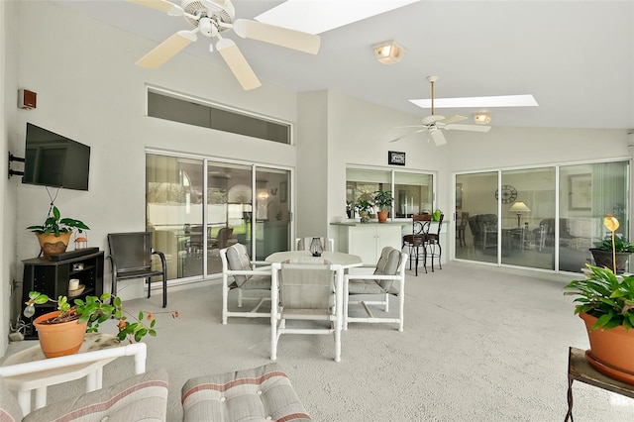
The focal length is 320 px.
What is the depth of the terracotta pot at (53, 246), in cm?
301.8
